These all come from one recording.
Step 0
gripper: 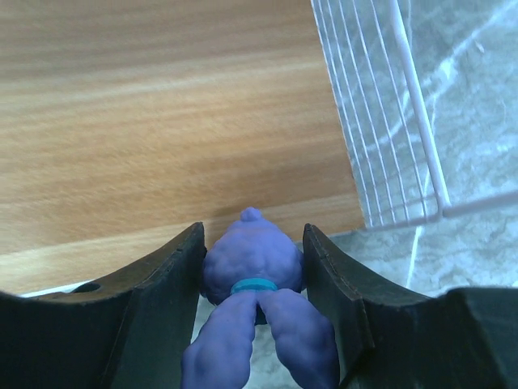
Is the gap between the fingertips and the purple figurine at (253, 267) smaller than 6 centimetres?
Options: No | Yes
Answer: Yes
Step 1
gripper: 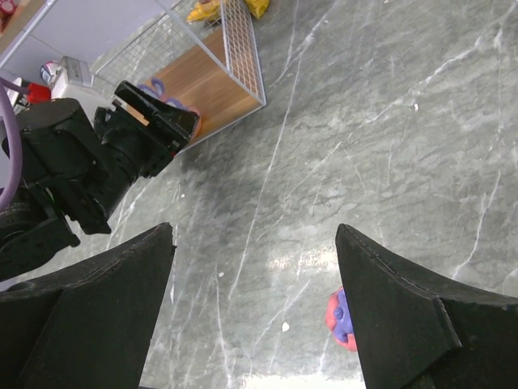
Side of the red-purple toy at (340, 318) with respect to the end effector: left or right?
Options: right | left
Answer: right
